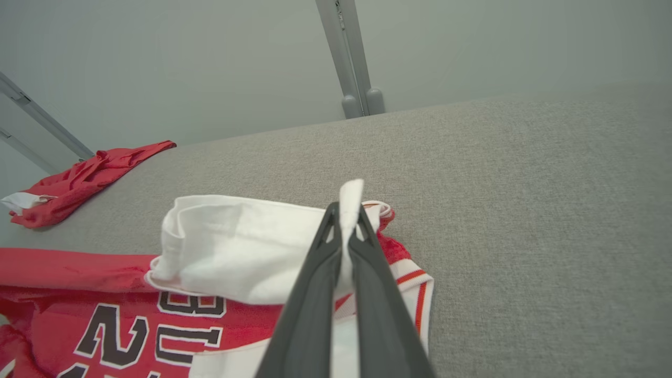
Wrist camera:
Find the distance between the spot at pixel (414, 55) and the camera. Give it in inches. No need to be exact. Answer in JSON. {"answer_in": 20}
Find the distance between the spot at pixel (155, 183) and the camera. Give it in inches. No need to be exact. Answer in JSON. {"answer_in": 14}
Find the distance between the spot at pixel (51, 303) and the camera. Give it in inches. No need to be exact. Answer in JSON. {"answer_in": 9}
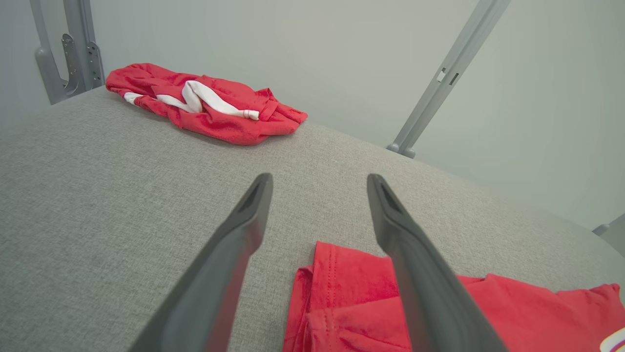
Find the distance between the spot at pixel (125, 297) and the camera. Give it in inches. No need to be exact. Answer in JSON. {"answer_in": 6}
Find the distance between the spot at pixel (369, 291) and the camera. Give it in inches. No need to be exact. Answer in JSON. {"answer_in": 7}
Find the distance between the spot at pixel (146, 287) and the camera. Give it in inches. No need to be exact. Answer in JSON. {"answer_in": 6}
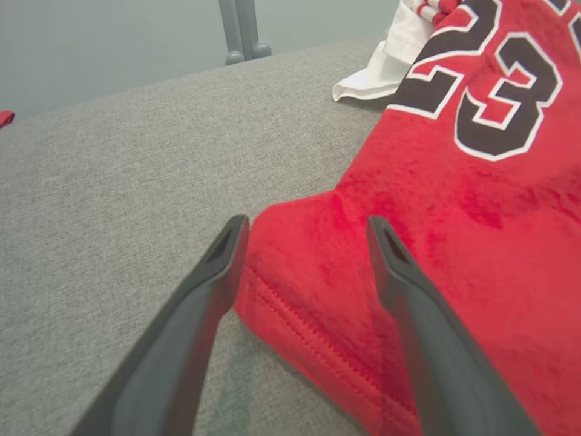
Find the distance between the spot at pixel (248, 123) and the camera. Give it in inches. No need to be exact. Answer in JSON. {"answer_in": 8}
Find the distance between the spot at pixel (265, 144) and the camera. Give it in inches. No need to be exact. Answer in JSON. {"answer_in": 8}
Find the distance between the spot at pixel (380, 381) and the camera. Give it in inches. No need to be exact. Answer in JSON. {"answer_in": 4}
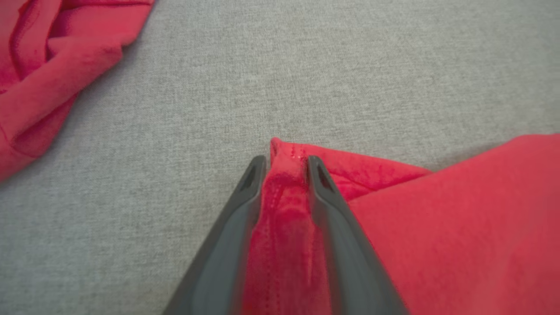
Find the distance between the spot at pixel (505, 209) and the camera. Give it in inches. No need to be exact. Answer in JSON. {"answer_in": 4}
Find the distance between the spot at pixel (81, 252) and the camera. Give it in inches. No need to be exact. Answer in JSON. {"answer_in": 4}
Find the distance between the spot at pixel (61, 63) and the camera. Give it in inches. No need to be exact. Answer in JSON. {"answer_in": 4}
